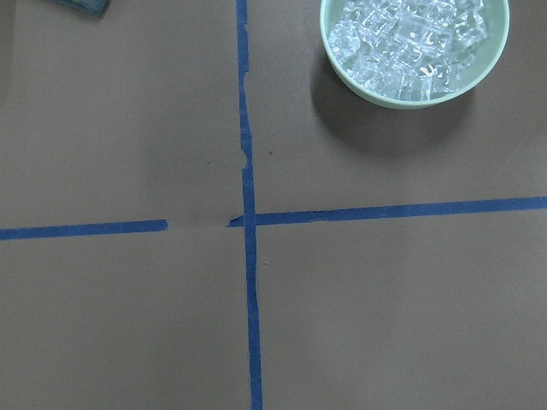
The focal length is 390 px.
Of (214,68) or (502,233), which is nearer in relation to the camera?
(502,233)

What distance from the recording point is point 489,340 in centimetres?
31.7

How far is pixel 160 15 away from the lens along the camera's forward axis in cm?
36.1

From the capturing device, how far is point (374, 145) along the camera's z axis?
0.34 m

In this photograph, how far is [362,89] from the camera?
28.3 centimetres

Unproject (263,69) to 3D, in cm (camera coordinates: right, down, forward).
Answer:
(-0.9, -11.9, 35.0)

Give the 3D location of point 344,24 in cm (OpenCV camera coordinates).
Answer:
(5.6, -14.1, 30.9)

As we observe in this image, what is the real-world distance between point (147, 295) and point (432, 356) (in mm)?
243

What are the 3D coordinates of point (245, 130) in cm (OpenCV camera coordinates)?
(-2.5, -6.4, 34.6)

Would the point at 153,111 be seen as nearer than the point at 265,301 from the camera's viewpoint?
No

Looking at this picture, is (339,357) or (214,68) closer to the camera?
(339,357)

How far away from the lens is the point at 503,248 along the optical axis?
1.056 feet

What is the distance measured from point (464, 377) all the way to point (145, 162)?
0.32m

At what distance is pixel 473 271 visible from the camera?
0.32 meters

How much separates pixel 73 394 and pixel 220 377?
13.0 centimetres

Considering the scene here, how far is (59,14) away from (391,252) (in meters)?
0.37

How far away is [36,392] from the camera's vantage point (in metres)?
0.34

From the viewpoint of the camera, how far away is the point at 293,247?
13.18 inches

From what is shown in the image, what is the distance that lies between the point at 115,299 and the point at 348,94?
269 millimetres

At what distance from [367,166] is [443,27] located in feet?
0.40

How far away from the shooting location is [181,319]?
0.34 m
